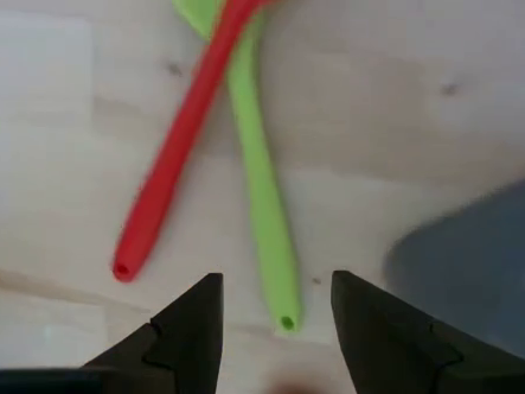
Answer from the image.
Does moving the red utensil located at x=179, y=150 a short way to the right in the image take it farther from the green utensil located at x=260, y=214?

no

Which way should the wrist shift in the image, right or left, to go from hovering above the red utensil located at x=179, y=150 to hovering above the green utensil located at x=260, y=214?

right

